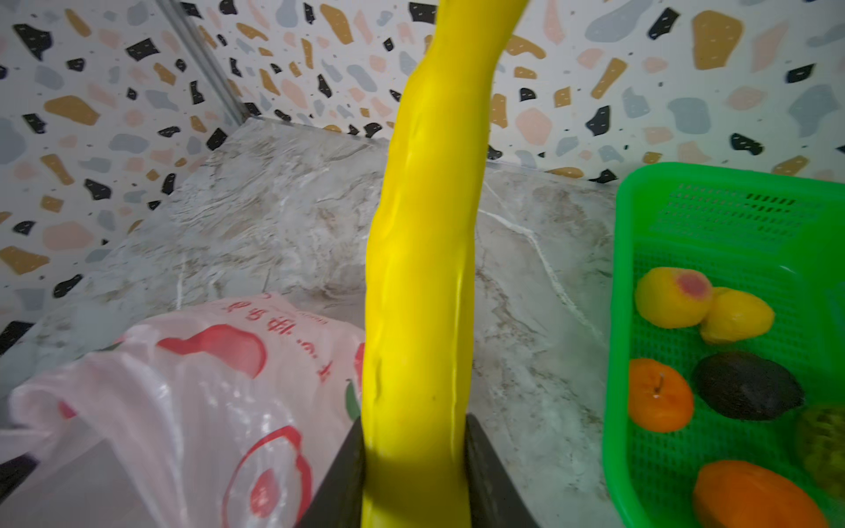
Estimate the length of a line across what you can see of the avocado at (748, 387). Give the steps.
Actual size ≈ 5.7 cm
Edges: (739, 420), (757, 355)
Apparent size = sqrt((757 - 739)^2 + (420 - 355)^2) = 67 px
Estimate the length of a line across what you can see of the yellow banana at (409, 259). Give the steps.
Actual size ≈ 3.0 cm
Edges: (366, 255), (474, 267)
Apparent size = sqrt((474 - 366)^2 + (267 - 255)^2) = 109 px
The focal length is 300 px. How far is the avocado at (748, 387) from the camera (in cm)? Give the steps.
Depth = focal length * actual size / apparent size = 300 * 5.7 / 67 = 25.5 cm
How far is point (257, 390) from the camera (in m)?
0.17
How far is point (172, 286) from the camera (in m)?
0.48
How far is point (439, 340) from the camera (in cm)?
7.4
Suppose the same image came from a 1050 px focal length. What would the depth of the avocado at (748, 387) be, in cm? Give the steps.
Depth = focal length * actual size / apparent size = 1050 * 5.7 / 67 = 89.3 cm
